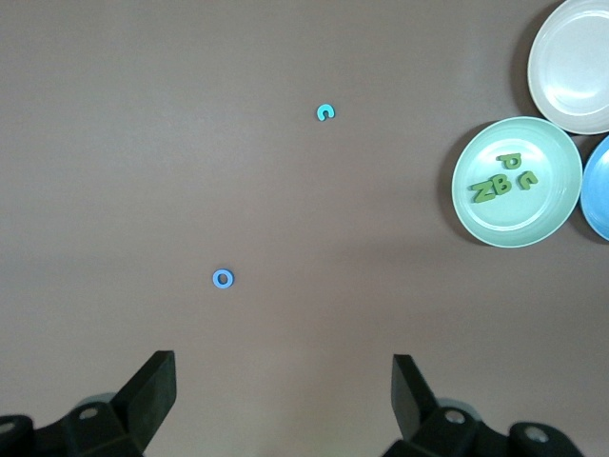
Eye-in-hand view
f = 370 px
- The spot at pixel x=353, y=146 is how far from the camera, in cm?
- 56.9 cm
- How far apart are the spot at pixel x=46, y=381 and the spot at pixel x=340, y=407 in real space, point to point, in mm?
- 524 mm
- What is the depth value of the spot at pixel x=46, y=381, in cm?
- 64.8 cm
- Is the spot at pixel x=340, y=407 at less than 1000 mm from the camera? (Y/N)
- Y
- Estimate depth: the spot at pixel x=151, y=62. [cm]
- 54.6 cm
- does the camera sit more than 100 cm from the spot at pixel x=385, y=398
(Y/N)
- N
